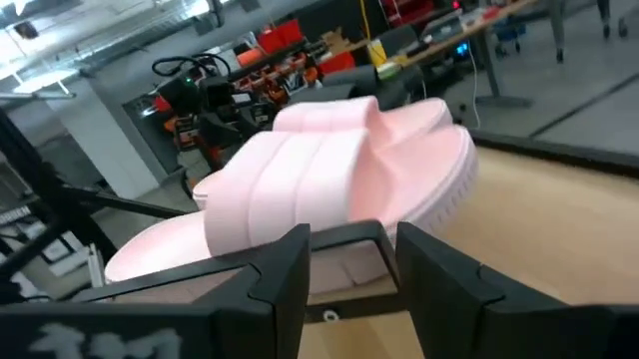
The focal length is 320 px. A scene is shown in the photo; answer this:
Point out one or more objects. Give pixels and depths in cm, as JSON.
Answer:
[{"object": "pink slides", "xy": [319, 189], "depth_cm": 14.4}]

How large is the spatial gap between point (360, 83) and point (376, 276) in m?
0.32

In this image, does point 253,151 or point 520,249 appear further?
point 520,249

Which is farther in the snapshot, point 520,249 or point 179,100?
point 179,100

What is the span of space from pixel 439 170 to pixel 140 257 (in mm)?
200

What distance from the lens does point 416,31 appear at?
10.513 ft

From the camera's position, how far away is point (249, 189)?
0.16 metres

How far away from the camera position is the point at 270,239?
14.5 cm

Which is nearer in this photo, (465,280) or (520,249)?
(465,280)

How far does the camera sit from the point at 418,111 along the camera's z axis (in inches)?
9.53

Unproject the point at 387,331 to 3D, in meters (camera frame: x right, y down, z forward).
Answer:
(0.062, 0.139, 0.298)

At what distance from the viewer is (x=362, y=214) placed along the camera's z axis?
0.14 metres

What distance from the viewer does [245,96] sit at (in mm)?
625

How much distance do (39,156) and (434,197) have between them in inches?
30.87

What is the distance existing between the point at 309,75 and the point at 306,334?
2.30 metres

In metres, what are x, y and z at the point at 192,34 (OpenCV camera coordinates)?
(-1.906, -2.181, 4.776)

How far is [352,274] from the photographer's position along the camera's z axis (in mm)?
132

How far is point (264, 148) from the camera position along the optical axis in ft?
0.62
